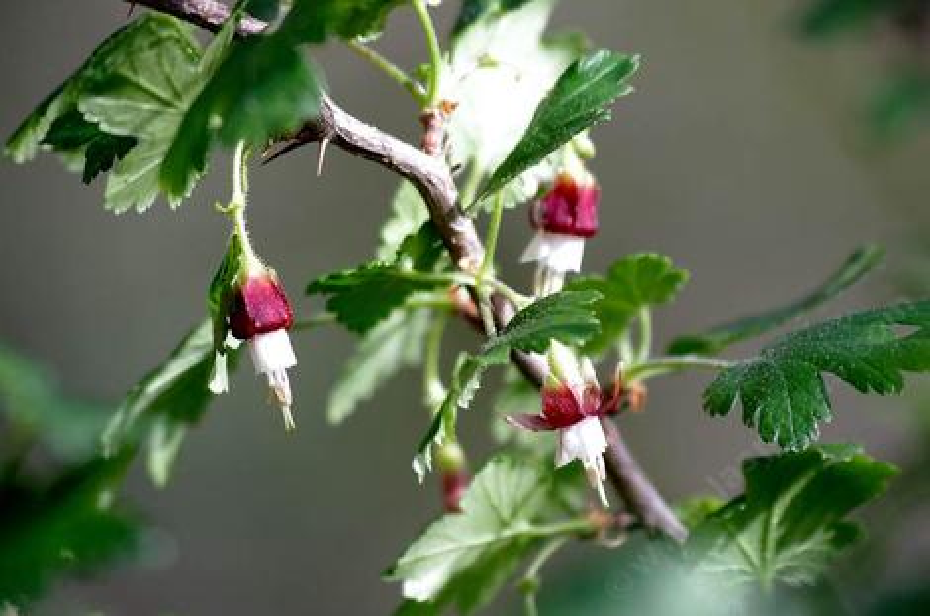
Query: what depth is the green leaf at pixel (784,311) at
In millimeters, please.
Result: I'd estimate 237 millimeters.
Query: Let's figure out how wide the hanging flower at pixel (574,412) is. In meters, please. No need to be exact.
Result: The hanging flower at pixel (574,412): about 0.01 meters.
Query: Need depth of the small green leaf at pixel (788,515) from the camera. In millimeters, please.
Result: It's roughly 210 millimeters from the lens.
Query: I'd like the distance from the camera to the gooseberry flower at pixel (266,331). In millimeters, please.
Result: Its depth is about 188 millimeters.
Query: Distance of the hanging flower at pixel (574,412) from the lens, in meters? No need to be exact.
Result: The depth is 0.19 meters.
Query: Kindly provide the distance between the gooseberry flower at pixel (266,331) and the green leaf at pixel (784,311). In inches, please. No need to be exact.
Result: Close to 3 inches.
